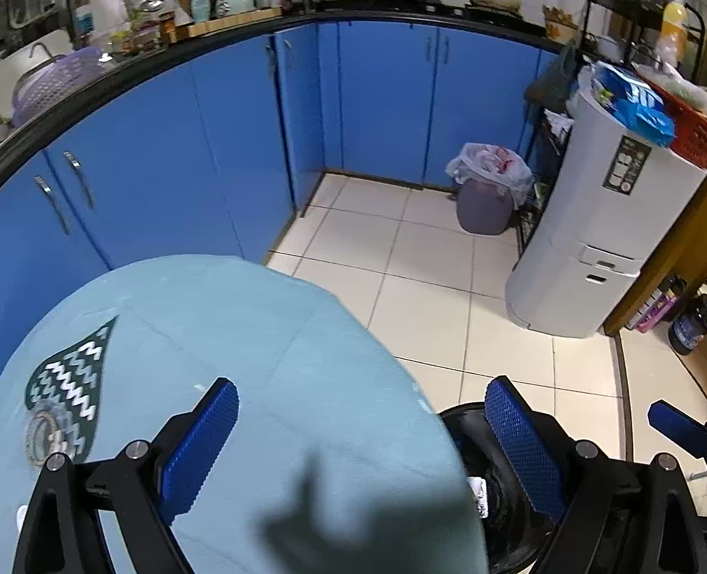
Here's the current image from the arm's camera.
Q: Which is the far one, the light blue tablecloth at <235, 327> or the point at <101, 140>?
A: The point at <101, 140>.
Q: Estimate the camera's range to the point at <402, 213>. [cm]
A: 132.7 cm.
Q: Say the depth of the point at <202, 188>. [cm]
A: 70.1 cm.
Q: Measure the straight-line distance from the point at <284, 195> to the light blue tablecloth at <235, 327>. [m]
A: 0.982 m.
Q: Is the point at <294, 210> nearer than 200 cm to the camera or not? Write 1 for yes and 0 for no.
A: 1
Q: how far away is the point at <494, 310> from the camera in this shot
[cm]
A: 100.6 cm.
